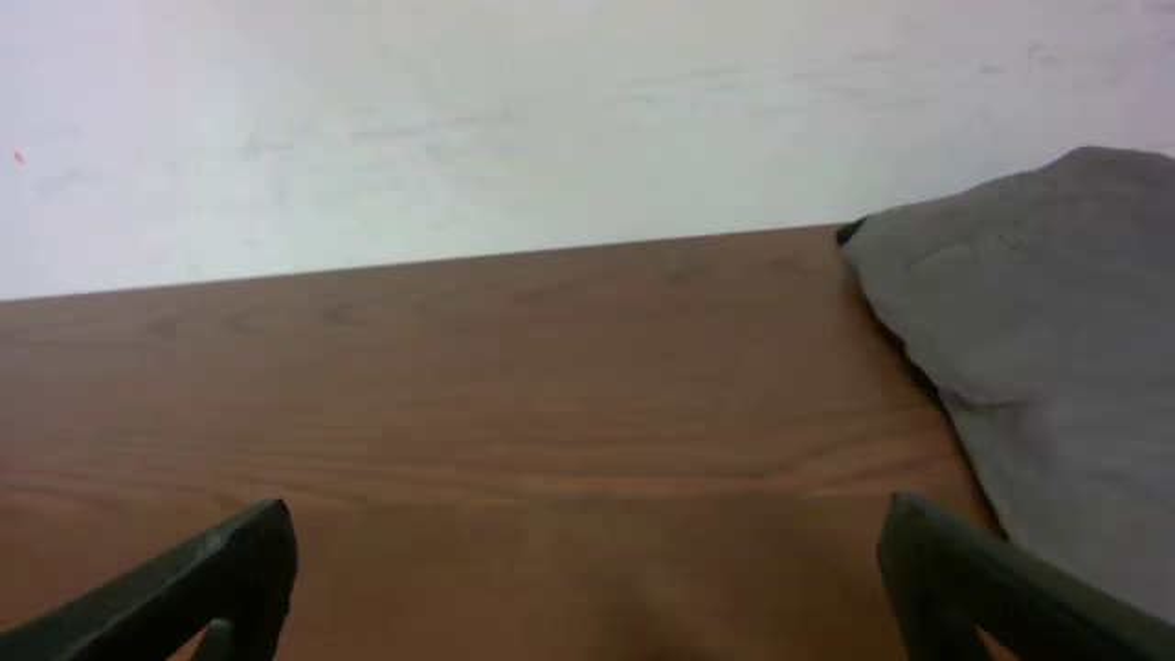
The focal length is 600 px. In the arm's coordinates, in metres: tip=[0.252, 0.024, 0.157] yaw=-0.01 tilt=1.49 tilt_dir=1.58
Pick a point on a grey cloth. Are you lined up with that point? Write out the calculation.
Grey cloth: pixel (1018, 272)
Going straight down, the gripper lands: below the picture
Error right in the picture ≈ 0.255 m
Error up in the picture ≈ 0.279 m
Picture right, in the arm's axes = (cos(yaw), sin(yaw)) = (cos(-0.01), sin(-0.01)) = (1.000, -0.010)
Picture up, in the arm's axes = (-sin(yaw), cos(yaw)) = (0.010, 1.000)
Move = error right × picture right + error up × picture up = 0.255 × (1.000, -0.010) + 0.279 × (0.010, 1.000) = (0.258, 0.276) m
Target = tip + move = (0.252, 0.024) + (0.258, 0.276) = (0.510, 0.300) m
Length of the move = √(0.258² + 0.276²) = 0.378 m
Lined up (within 0.02 m)? 0.378 ≥ 0.02, so no
